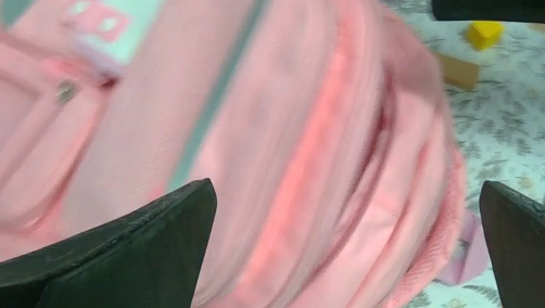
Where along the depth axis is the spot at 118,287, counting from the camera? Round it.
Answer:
10 centimeters
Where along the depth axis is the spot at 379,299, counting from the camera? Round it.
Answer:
30 centimeters
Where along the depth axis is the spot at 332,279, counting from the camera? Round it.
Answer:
29 centimeters
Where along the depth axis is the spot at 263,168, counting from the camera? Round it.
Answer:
30 centimeters
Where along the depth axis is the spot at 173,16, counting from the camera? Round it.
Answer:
34 centimeters
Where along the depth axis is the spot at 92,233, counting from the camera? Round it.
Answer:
11 centimeters
